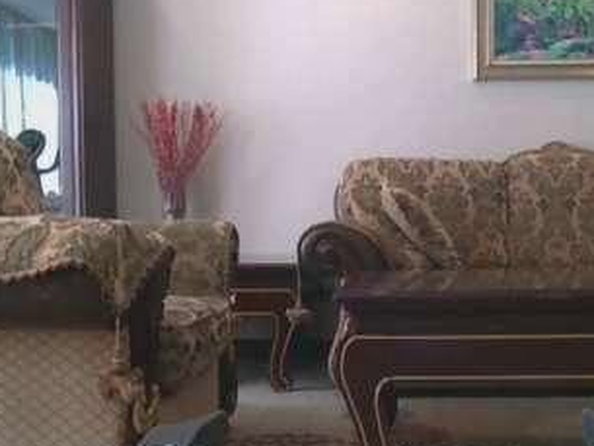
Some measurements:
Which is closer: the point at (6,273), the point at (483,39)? the point at (6,273)
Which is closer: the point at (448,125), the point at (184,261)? the point at (184,261)
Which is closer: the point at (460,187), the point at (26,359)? the point at (26,359)
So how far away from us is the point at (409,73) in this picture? 12 feet
